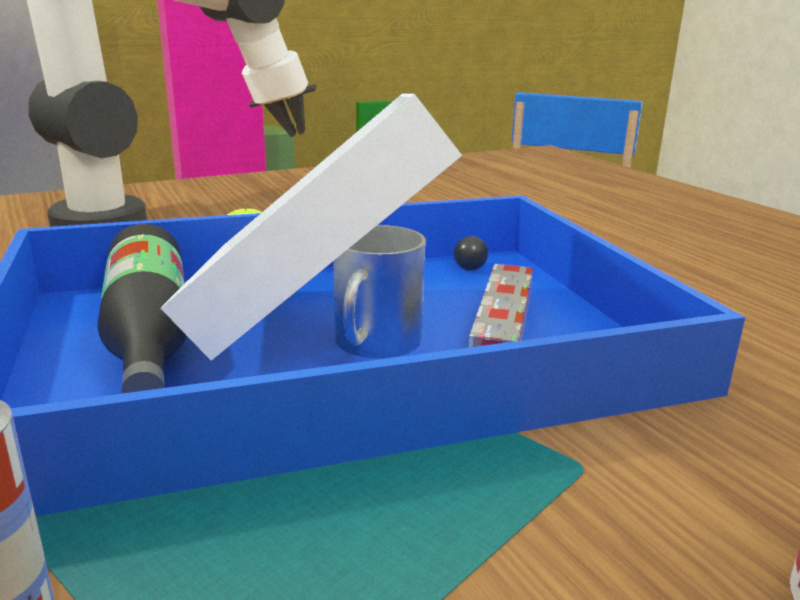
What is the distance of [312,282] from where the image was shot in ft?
2.720

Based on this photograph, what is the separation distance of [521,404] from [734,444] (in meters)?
0.168

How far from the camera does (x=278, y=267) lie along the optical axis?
1.776 feet

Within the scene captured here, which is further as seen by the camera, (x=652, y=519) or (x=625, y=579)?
(x=652, y=519)

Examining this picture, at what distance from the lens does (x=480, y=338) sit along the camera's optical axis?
0.622m

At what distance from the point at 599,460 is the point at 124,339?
38.5 centimetres

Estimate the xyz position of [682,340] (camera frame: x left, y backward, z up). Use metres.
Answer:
(-0.228, -0.573, -0.033)

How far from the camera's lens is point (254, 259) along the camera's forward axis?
1.768 feet

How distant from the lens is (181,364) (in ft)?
2.100

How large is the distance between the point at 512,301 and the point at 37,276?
0.513 metres

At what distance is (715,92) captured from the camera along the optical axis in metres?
3.646

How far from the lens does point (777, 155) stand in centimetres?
335.3

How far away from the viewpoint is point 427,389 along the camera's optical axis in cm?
51.4

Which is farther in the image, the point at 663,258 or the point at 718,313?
the point at 663,258

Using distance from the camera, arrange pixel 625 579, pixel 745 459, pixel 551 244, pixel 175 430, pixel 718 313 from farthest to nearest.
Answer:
pixel 551 244 → pixel 718 313 → pixel 745 459 → pixel 175 430 → pixel 625 579

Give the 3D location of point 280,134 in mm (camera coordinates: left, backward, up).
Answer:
(407, -2417, 564)

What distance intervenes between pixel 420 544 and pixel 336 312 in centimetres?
27.8
